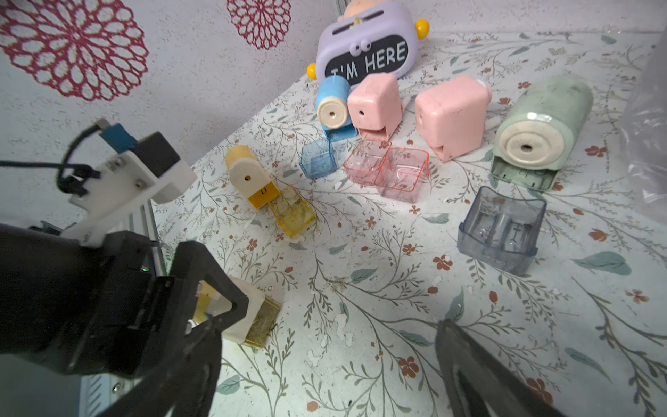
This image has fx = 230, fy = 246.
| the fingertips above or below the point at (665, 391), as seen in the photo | above |
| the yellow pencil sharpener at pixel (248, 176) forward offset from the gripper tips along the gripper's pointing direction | 26 cm |
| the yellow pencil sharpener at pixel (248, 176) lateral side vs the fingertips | left |
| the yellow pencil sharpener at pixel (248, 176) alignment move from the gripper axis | 12 cm to the left / 3 cm down |
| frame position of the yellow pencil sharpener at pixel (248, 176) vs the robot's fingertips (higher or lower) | higher |
